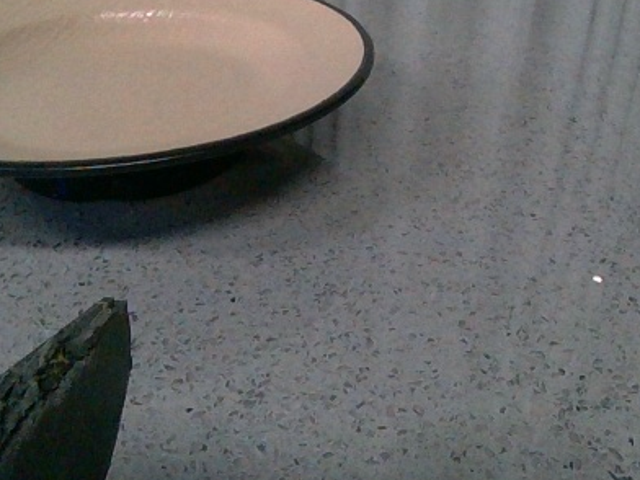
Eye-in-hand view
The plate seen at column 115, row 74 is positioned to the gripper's left.
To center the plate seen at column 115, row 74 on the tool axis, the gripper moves 11.6 cm left and 5.1 cm down.
